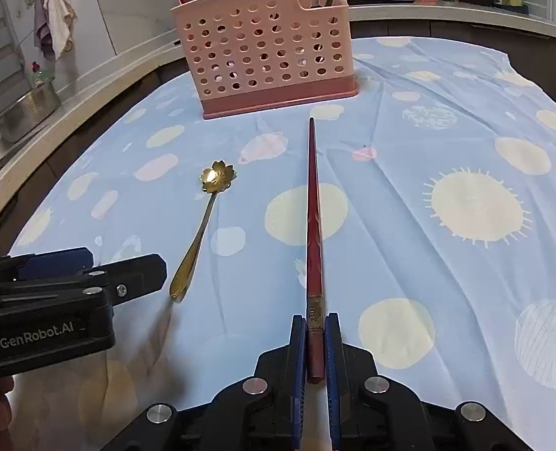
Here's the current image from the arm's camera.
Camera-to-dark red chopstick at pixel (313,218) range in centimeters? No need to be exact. 17
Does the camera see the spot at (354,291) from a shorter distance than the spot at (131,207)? Yes.
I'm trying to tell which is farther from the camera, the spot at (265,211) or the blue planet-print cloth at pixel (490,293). spot at (265,211)
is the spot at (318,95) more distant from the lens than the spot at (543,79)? No.
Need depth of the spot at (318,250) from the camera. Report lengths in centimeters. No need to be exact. 16
